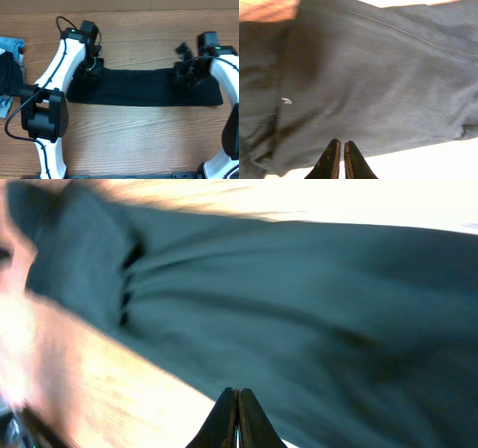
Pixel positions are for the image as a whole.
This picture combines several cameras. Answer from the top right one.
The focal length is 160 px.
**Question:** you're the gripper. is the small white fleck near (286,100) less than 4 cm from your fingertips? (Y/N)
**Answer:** N.

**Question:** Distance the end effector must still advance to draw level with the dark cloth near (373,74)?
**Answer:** 6.2 cm.

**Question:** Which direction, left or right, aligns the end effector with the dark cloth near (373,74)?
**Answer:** Right.

